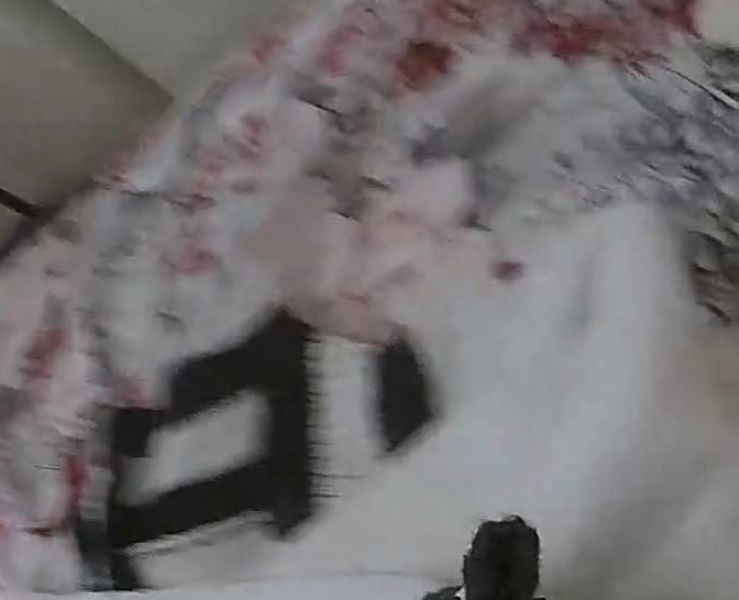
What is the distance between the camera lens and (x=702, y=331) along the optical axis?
0.149m

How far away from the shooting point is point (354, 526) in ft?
0.611

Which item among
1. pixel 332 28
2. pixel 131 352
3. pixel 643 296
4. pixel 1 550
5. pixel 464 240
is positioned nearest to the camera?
pixel 643 296

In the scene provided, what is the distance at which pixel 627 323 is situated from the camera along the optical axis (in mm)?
140

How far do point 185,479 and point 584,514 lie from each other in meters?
0.164

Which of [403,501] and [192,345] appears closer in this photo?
[403,501]

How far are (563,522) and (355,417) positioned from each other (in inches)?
3.47

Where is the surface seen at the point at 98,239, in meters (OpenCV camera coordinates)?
(-0.157, -0.041, 0.369)

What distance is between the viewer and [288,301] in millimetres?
247

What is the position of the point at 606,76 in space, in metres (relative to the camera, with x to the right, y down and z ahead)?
(0.070, -0.073, 0.195)

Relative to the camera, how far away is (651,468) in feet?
0.410

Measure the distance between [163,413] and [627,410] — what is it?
0.198 meters

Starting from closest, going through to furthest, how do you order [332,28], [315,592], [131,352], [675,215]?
[675,215]
[315,592]
[332,28]
[131,352]

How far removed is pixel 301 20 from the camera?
0.288 metres

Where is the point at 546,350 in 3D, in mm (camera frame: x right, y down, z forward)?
(44, 12, 164)

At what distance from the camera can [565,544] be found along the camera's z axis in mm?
130

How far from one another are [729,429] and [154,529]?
21.2 centimetres

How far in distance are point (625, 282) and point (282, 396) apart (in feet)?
0.417

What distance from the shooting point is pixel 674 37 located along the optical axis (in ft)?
0.604

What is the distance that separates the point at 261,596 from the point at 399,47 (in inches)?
7.78

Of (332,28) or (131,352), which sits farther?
(131,352)

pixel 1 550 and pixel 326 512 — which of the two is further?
pixel 1 550

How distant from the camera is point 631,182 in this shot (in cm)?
17.8
